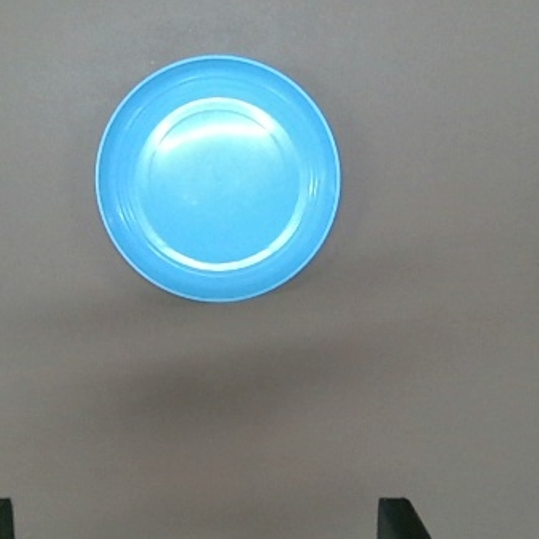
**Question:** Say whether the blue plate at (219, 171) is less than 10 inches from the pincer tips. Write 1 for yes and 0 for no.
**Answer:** 0

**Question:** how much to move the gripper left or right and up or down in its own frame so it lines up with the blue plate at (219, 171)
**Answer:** 0.2 inches left / 4.7 inches up

